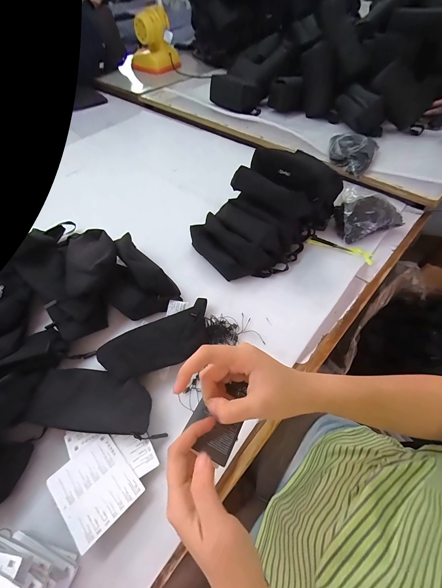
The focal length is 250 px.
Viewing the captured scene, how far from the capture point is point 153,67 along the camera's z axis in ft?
4.275

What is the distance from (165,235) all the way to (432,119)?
0.961 meters

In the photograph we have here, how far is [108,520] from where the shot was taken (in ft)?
0.945

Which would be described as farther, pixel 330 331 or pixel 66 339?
pixel 330 331

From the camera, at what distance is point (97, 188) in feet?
3.336

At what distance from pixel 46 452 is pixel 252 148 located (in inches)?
38.99

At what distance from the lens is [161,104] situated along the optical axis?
106.5 centimetres

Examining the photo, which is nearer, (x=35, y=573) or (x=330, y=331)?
(x=35, y=573)

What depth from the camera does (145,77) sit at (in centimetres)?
135.5

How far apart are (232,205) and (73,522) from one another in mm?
610

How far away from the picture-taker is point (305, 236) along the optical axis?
24.61 inches

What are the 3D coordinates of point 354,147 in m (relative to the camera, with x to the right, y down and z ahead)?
(0.366, -0.400, 0.747)

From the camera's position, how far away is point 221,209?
0.620 metres

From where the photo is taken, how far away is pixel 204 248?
591 millimetres

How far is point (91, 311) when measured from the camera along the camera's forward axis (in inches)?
17.82

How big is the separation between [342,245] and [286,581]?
60.7cm

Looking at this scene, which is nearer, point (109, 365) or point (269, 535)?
point (269, 535)

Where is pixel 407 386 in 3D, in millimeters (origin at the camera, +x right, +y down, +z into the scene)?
(221, 111, 299)

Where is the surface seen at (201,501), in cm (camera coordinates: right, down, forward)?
(-1.5, 15.6, 17.8)

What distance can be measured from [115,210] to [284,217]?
1.807 feet

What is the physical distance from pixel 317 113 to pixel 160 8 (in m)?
0.887

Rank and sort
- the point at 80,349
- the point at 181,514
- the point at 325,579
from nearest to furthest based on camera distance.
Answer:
the point at 181,514 < the point at 325,579 < the point at 80,349

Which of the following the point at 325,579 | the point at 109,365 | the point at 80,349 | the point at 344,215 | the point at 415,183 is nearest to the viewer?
the point at 325,579
